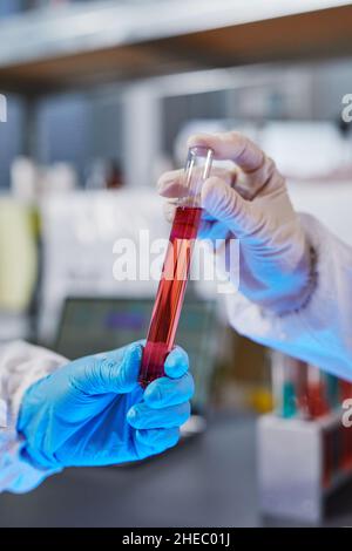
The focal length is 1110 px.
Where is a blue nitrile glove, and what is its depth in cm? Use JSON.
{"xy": [105, 410], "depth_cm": 69.3}
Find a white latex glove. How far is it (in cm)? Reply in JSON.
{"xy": [252, 220], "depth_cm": 67.3}
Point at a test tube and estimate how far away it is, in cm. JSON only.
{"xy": [176, 266], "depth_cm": 62.3}
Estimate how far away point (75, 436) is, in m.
0.711
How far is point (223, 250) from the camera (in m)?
0.697
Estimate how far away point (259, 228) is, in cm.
68.2
